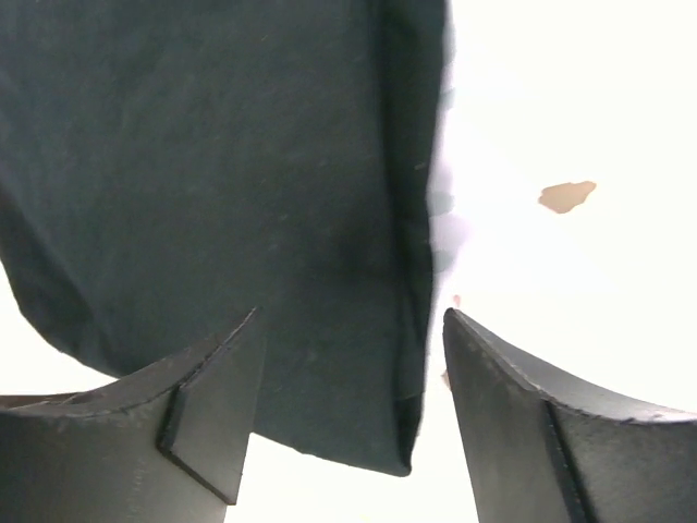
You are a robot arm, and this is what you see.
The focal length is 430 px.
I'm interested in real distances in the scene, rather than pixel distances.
- spatial distance the spot at pixel (122, 185) to the spot at pixel (662, 72): 224 mm
- depth separation the spot at pixel (623, 449) to the spot at pixel (29, 119): 179 mm
- distance the spot at pixel (29, 119) to the spot at pixel (222, 111): 139 mm
- larger camera distance the spot at pixel (122, 185) or the spot at pixel (662, 72): the spot at pixel (122, 185)
- the spot at pixel (656, 146) depth value: 128 mm
- the spot at pixel (222, 111) z-depth: 169 mm
